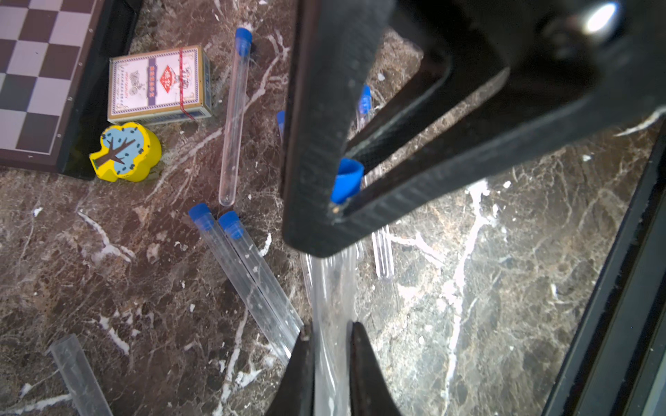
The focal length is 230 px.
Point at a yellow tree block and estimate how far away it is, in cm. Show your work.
Location: (130, 153)
Edges: (110, 181), (142, 126)
Size in the image = √((142 - 110)² + (181 - 126)²) = 64 px
Physical size ≈ 5.7 cm
Depth = focal length · physical size / size in the image = 230 · 5.7 / 64 = 20.5 cm
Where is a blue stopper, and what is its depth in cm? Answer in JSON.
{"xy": [244, 35], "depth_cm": 22.4}
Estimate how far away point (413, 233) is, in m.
0.202
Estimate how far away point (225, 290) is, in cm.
20.2
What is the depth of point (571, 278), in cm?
19.0
